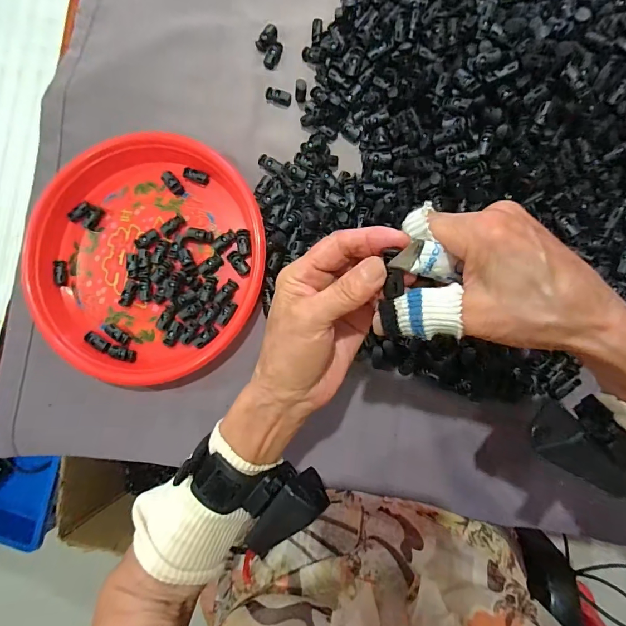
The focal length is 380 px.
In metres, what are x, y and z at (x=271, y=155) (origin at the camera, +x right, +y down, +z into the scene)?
(-0.045, -0.171, 0.414)

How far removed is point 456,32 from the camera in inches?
14.04

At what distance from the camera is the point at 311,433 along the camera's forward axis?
384 millimetres

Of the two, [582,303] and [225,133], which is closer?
[582,303]

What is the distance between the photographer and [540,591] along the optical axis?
0.391 meters

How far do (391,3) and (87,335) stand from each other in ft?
1.521

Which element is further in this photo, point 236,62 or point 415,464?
point 236,62

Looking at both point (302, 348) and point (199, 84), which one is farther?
point (199, 84)

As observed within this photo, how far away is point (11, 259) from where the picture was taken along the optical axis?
0.441 metres

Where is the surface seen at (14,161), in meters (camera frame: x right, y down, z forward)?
(-0.350, -0.178, 0.449)

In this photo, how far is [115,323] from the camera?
1.362 ft

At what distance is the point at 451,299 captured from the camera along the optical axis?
19.8 cm

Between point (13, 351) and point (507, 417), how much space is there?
529 millimetres

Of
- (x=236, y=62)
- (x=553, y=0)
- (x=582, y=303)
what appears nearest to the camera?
(x=582, y=303)

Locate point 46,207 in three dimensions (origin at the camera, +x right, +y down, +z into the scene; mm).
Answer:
(-289, -115, 415)

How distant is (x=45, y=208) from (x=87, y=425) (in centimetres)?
24.4

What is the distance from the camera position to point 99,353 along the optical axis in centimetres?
40.5

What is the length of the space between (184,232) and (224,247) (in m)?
0.046

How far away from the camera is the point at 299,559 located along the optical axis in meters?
0.332

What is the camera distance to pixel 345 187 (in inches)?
15.16

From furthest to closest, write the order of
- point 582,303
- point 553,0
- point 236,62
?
point 236,62 > point 553,0 > point 582,303

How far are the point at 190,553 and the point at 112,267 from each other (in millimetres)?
298

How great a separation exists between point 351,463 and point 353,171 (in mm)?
297
